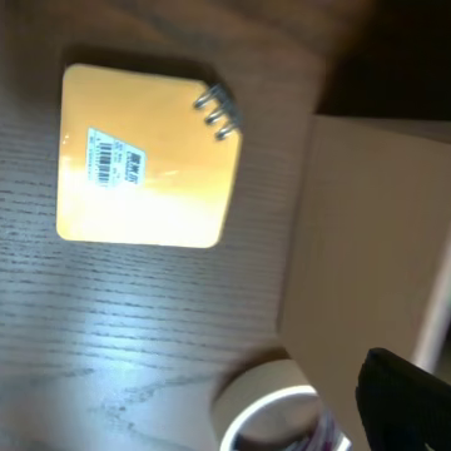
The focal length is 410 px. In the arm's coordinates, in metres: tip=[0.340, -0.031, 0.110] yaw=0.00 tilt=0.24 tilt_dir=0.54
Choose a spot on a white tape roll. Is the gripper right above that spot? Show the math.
White tape roll: at (274, 381)
Where the gripper would land: (120, 225)
Offset right in the image: about 0.091 m
Offset up in the image: about -0.108 m
Image right, in the arm's axes = (cos(yaw), sin(yaw)) = (cos(0.00), sin(0.00)) = (1.000, 0.000)
Image up, in the arm's axes = (-sin(yaw), cos(yaw)) = (0.000, 1.000)
Move = offset right * image right + offset up * image up = 0.091 * (1.000, 0.000) + (-0.108) * (0.000, 1.000) = (0.091, -0.108) m
Target = tip + move = (0.340, -0.031) + (0.091, -0.108) = (0.431, -0.139) m
Distance to move = sqrt(0.091^2 + (-0.108)^2) = 0.141 m
Lined up (within 0.02 m)? 0.141 >= 0.02, so no
